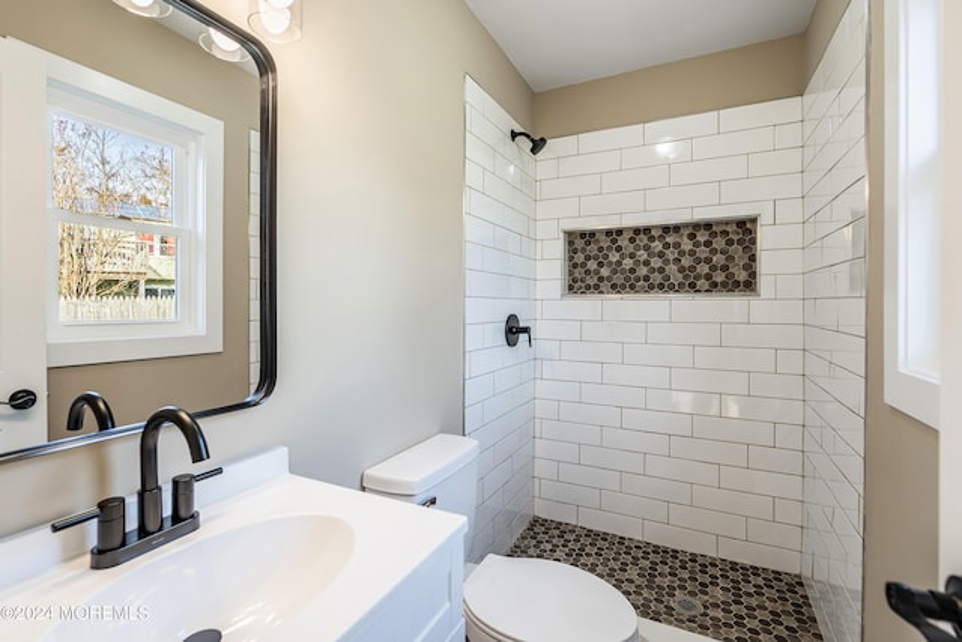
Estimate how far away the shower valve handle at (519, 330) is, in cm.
221.5
